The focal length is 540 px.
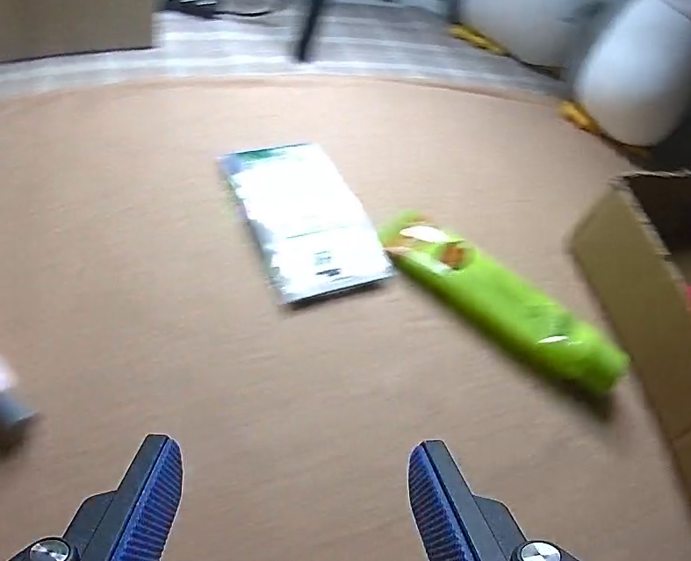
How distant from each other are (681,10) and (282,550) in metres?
0.478

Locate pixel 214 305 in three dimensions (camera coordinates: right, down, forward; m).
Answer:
(-0.062, 0.012, 0.253)

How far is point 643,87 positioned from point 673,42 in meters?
0.051

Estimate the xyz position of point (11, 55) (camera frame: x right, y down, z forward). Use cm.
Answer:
(-24.6, -17.4, 32.5)

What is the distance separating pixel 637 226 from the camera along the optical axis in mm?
281

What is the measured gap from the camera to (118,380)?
21.8cm

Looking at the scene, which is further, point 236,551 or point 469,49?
point 469,49

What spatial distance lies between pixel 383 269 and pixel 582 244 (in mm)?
142

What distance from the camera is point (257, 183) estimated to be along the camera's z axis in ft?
0.980

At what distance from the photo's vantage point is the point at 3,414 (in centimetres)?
17.9

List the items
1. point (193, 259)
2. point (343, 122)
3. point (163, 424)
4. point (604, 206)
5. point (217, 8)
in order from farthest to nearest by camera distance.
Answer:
1. point (217, 8)
2. point (343, 122)
3. point (604, 206)
4. point (193, 259)
5. point (163, 424)

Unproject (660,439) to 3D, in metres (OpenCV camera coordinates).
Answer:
(0.192, 0.092, 0.276)

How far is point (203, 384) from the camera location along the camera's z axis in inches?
8.98

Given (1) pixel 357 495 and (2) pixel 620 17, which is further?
(2) pixel 620 17

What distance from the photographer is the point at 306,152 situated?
326 mm

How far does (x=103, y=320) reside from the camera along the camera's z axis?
23.2 centimetres

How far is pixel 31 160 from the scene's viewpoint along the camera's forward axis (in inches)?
10.86

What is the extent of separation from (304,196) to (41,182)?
152 mm

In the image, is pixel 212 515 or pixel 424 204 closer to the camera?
pixel 212 515

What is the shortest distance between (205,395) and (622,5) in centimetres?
44.1

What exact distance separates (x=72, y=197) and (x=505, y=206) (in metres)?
0.272

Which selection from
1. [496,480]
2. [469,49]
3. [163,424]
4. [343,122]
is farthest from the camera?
[469,49]

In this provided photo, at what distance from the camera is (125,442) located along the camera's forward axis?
0.666 ft
